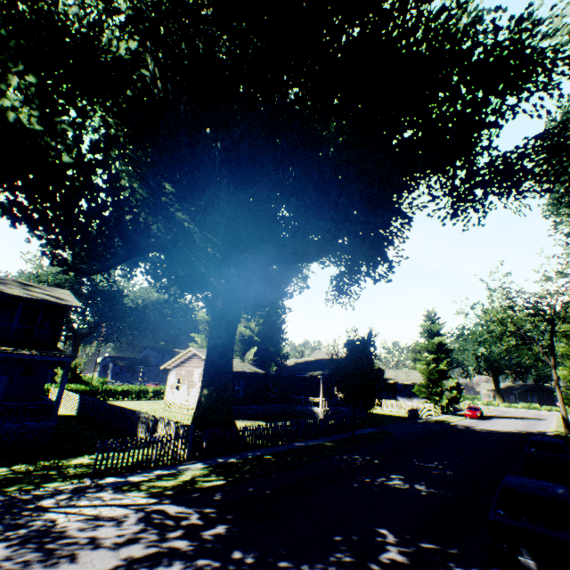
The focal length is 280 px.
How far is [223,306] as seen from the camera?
1772cm

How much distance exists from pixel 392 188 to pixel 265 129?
34.8 feet

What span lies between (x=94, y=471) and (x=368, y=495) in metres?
10.2

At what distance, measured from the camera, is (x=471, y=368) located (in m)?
73.6

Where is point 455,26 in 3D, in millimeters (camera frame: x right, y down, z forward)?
(9631, -14610, 16094)

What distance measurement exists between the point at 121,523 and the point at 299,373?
1048 inches

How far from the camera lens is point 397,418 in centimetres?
3512

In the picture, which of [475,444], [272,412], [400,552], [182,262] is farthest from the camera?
[272,412]

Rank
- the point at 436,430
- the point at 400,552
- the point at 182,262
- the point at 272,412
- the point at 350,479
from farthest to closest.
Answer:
the point at 272,412, the point at 436,430, the point at 182,262, the point at 350,479, the point at 400,552

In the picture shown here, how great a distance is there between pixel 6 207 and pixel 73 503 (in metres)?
9.26

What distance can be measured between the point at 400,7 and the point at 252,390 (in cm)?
3107

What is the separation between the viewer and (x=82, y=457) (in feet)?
43.1

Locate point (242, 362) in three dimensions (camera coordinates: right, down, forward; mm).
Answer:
(-4708, 8574, 31719)

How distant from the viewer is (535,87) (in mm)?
13086

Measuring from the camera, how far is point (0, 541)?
6605mm

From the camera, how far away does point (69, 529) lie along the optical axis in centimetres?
721

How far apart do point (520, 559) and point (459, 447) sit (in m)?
16.3

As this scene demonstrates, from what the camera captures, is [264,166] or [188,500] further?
[264,166]

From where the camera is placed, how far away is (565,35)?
13766 millimetres

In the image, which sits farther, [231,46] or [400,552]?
[231,46]

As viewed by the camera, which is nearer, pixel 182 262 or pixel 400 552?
pixel 400 552

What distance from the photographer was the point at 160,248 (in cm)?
1477

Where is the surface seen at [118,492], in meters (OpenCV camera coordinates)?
(-5.49, 6.84, 9.41)
